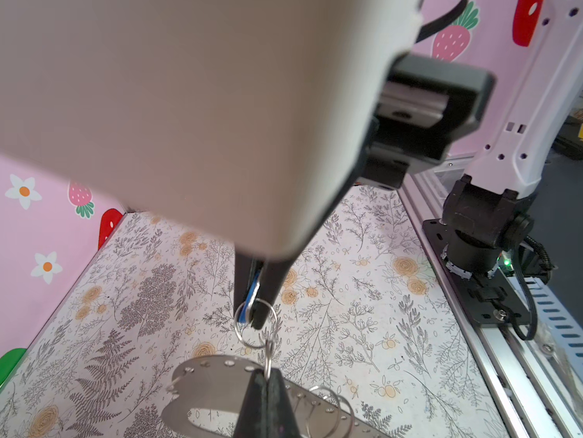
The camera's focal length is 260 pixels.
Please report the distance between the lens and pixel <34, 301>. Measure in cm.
Roughly 46.8cm
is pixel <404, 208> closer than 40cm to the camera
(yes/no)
No
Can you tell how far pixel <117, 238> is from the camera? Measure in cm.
Roughly 62.7cm
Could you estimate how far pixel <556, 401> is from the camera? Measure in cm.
Roughly 30.9cm
